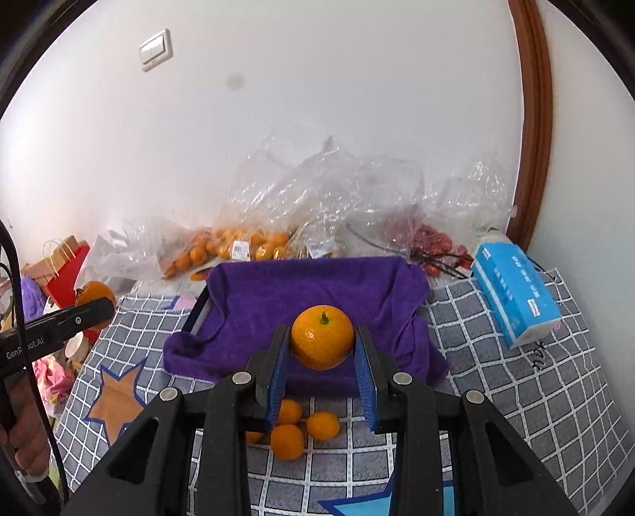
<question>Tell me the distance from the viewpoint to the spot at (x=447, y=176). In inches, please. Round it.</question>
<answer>17 inches</answer>
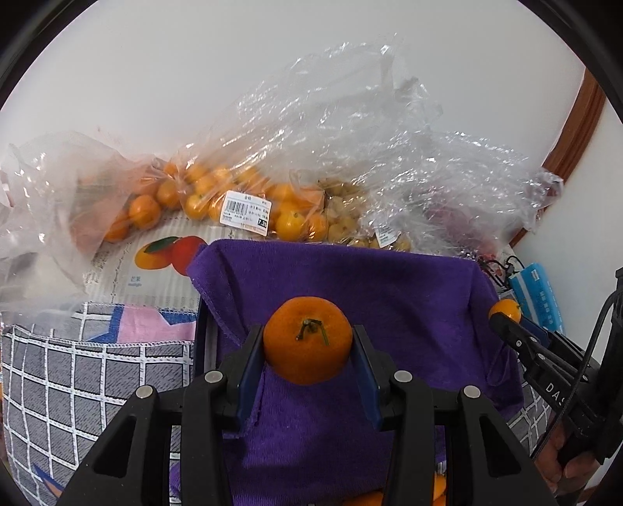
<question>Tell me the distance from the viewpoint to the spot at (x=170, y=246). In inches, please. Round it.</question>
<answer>9 inches</answer>
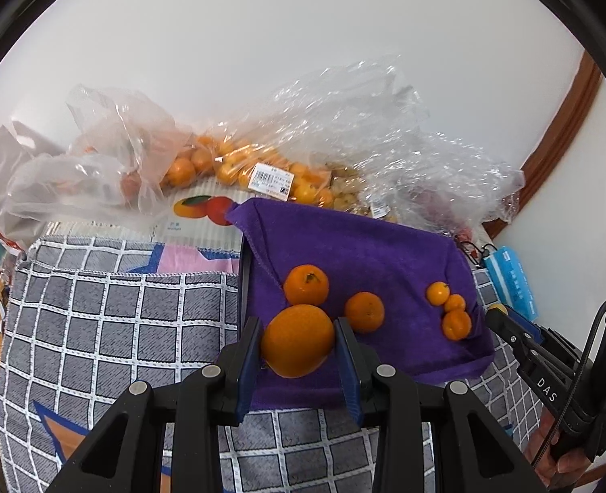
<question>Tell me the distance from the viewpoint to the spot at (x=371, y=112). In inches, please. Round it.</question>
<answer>12 inches</answer>
